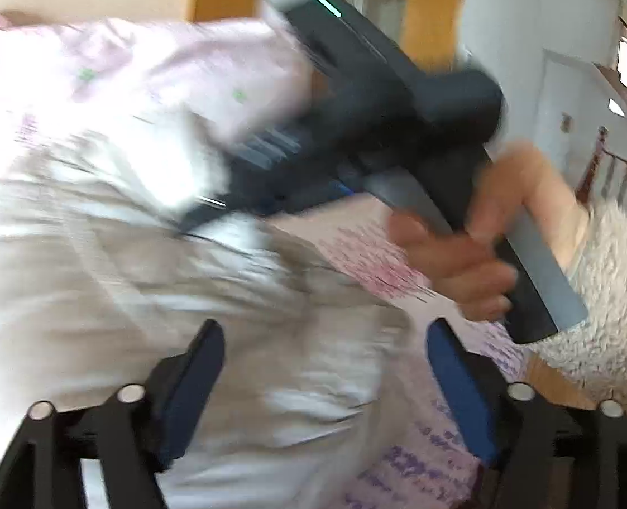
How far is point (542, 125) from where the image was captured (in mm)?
3762

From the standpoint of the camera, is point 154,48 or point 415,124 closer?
point 415,124

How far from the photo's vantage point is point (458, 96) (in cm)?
8.5

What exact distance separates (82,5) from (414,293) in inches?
24.85

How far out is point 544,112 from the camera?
365.9 centimetres

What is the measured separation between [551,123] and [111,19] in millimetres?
5097

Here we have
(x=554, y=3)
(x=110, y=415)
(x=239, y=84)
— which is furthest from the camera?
(x=554, y=3)

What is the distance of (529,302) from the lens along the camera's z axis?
0.10 metres

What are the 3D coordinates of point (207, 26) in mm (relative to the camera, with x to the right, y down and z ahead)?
(-169, -350, 430)

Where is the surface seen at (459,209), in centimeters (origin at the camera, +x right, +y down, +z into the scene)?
(4.8, -1.4, 10.5)

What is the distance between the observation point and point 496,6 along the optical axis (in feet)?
7.05

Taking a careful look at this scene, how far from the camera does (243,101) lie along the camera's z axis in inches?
19.77

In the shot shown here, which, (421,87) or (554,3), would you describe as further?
(554,3)

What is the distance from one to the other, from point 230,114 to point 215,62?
0.09 meters

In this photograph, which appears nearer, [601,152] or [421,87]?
[421,87]

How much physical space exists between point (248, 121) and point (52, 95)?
31.5 centimetres

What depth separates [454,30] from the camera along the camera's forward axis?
1.29 m

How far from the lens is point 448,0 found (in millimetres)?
1225

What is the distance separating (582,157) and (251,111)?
498.9cm

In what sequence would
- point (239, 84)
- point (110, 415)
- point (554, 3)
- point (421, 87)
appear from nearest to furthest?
1. point (110, 415)
2. point (421, 87)
3. point (239, 84)
4. point (554, 3)

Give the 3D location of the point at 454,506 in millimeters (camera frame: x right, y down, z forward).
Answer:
(87, 161, 161)

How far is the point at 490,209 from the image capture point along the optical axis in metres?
0.10

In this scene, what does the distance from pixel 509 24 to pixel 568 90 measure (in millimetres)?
1784
